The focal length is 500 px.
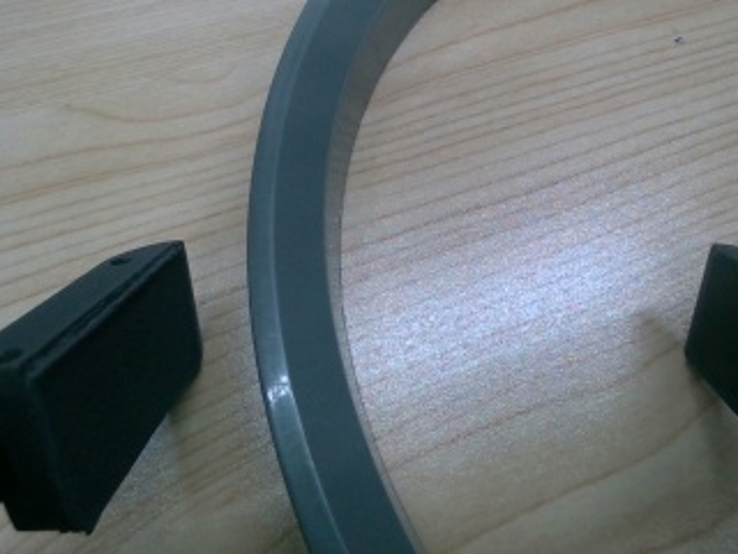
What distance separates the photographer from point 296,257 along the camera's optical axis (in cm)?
8.1

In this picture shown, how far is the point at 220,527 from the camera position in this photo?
0.09 metres

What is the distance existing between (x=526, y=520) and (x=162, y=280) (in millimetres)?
71

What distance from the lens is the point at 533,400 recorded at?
0.297 ft

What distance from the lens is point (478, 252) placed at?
10.3 centimetres

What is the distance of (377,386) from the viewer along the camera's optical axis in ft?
0.31

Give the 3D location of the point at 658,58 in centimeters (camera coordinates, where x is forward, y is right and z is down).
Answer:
(12.0, 7.3, -5.5)

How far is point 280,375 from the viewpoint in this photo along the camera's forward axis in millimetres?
73

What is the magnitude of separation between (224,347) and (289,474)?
3.7 cm

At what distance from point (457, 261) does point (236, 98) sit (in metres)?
0.07

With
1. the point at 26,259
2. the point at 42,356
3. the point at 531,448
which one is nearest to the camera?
the point at 42,356

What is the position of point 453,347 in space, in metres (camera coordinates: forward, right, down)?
(0.096, 0.016, 0.014)

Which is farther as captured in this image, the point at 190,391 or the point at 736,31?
the point at 736,31

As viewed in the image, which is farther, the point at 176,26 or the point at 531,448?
the point at 176,26

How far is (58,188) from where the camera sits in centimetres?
11.5

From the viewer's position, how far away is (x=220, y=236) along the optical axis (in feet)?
0.35

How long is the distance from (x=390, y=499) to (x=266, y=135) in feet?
0.21

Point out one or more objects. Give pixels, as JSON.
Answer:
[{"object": "grey retaining ring", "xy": [296, 347]}]
